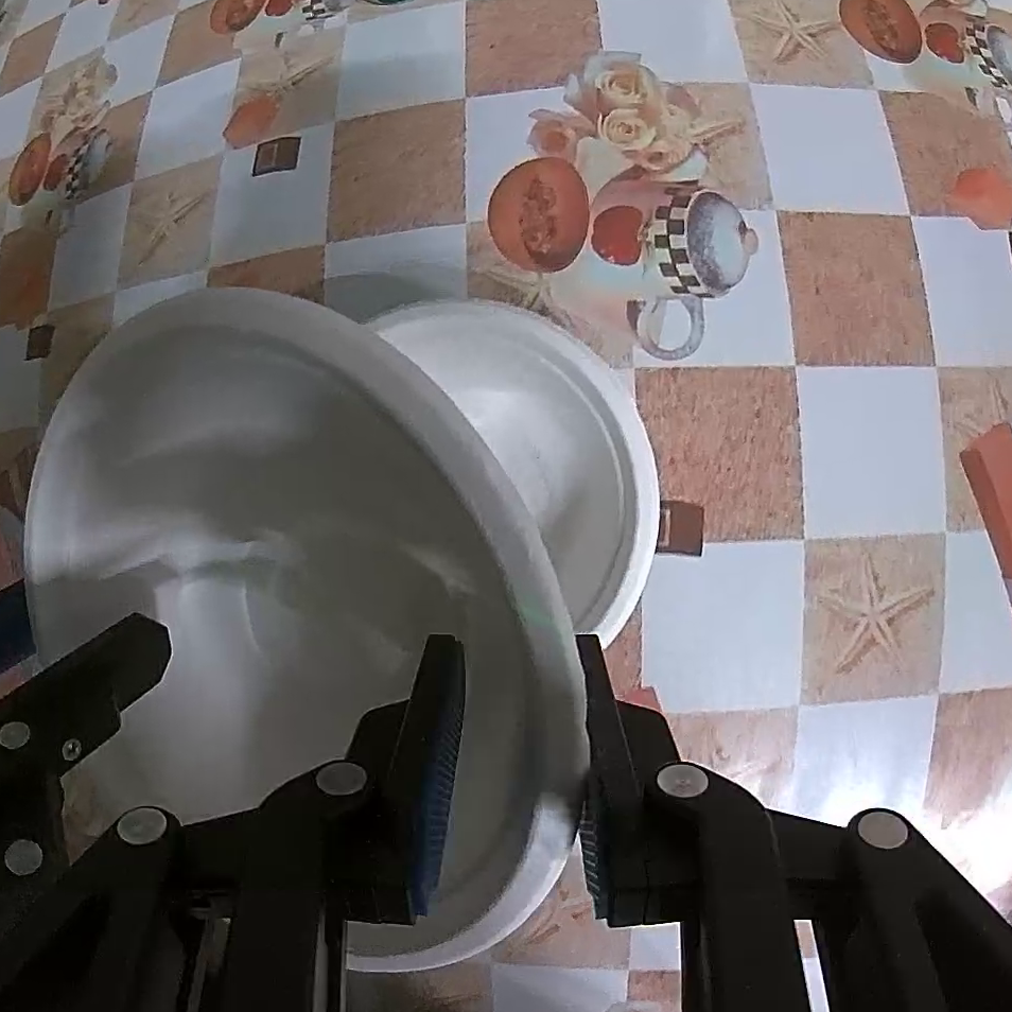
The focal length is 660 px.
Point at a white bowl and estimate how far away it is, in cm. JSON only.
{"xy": [561, 424], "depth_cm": 23.3}
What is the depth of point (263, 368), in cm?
11.9
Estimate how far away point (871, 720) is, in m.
0.21
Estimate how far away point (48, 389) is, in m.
0.28
